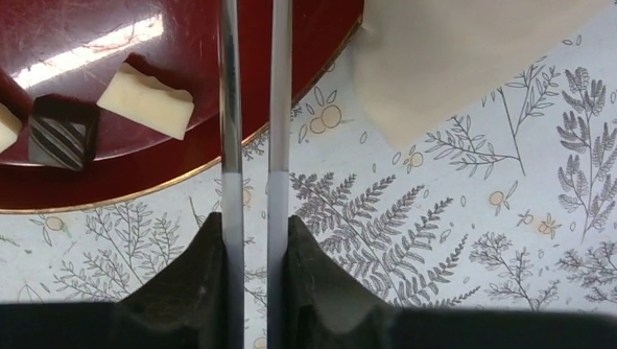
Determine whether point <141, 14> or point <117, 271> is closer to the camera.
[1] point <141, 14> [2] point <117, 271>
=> 1
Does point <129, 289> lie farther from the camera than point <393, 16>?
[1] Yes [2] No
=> 1
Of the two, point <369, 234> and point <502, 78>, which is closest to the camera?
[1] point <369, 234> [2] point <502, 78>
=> 2
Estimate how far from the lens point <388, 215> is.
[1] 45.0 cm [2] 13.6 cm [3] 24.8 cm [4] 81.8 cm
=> 3
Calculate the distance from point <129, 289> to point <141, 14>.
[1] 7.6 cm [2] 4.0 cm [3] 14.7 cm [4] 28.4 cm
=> 3
